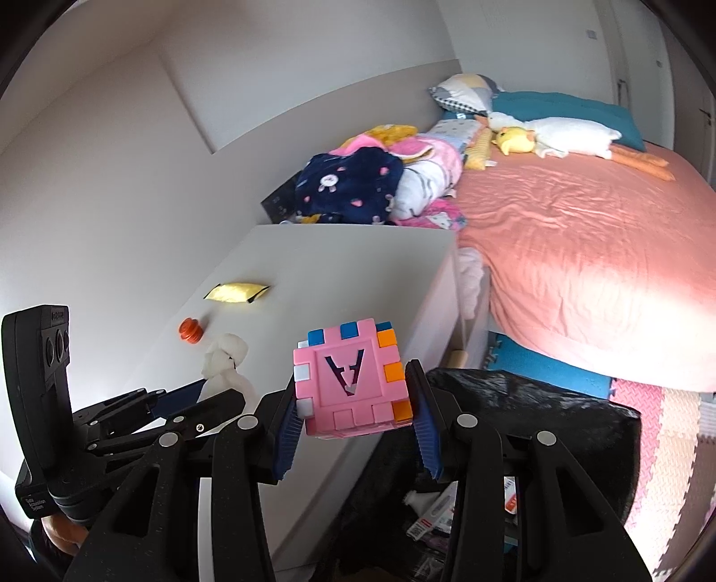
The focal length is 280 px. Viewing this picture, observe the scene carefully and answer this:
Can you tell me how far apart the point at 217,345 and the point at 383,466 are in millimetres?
234

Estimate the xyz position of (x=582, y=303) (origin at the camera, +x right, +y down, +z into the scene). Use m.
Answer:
(0.623, 0.006, 0.577)

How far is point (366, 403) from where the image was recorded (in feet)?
0.292

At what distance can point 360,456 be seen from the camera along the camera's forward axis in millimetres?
257

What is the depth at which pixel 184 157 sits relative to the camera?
44.0 cm

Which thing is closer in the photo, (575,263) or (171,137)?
(171,137)

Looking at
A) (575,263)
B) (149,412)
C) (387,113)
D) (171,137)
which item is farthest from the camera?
(387,113)

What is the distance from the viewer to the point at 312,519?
20.1cm

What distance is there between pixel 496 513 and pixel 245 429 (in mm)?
71

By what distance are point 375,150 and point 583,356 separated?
0.902 m

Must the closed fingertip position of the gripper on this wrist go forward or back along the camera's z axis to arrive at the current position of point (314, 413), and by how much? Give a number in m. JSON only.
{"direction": "back", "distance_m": 0.037}

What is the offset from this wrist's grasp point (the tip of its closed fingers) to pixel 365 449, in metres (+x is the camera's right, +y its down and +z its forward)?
(0.006, 0.120, 0.132)

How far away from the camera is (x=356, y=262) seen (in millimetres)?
394

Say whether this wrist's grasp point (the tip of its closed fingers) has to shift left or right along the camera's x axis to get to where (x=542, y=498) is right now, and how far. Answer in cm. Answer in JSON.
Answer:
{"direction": "right", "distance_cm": 4.3}

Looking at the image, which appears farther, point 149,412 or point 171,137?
point 171,137

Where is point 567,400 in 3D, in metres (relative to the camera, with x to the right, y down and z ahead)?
(0.242, 0.116, 0.235)

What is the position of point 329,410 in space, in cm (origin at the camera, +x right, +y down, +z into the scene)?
(-1.0, 3.8, 9.1)

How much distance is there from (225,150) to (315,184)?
23.7 cm

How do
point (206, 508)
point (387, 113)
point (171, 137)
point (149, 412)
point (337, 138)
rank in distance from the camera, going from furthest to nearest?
point (387, 113) > point (337, 138) > point (171, 137) > point (206, 508) > point (149, 412)

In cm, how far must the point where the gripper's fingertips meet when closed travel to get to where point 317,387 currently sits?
3.7

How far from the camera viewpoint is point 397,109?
1032 mm

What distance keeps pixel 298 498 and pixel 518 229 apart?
83.5 cm

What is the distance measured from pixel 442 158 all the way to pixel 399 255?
2.070 ft

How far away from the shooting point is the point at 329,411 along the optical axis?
91mm

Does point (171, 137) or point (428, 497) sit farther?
point (171, 137)

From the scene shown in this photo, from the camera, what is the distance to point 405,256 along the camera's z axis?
14.43 inches

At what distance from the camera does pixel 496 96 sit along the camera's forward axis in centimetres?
123.3
